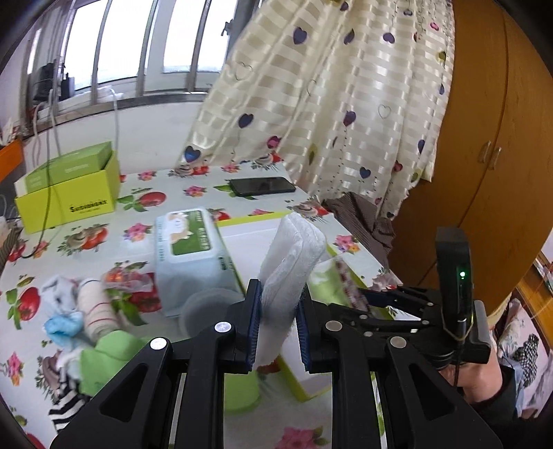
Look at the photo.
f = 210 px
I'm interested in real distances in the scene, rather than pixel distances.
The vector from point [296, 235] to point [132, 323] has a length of 24.0 cm.
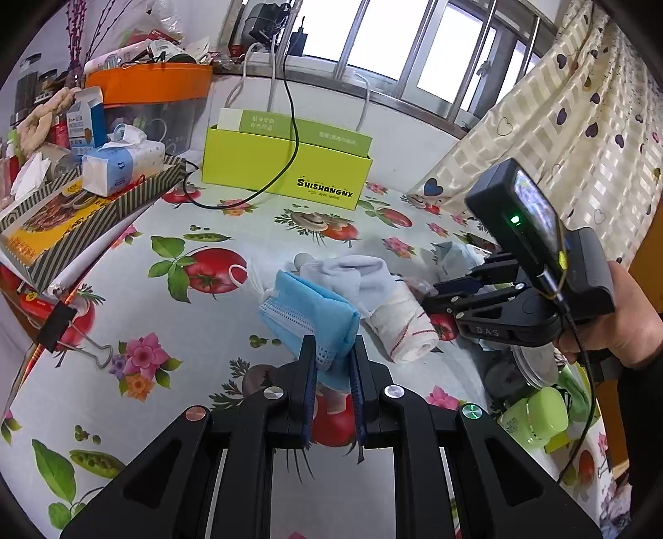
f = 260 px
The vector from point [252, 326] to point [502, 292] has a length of 20.0 cm.
